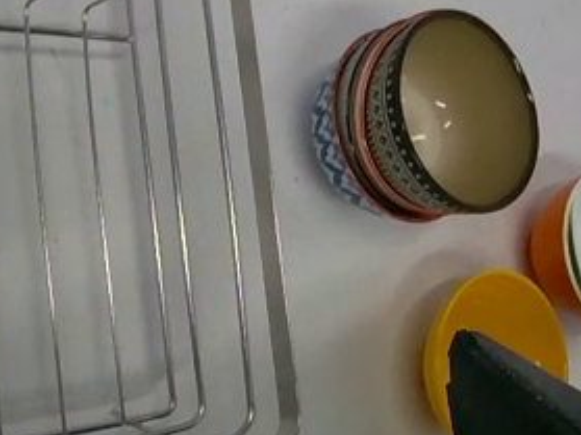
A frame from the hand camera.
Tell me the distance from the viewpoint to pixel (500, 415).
11.9 centimeters.

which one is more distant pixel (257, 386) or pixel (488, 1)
Pixel (488, 1).

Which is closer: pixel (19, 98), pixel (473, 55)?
Pixel (19, 98).

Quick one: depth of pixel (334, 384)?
49.8 centimeters.

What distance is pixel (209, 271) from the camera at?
45.8 centimeters.

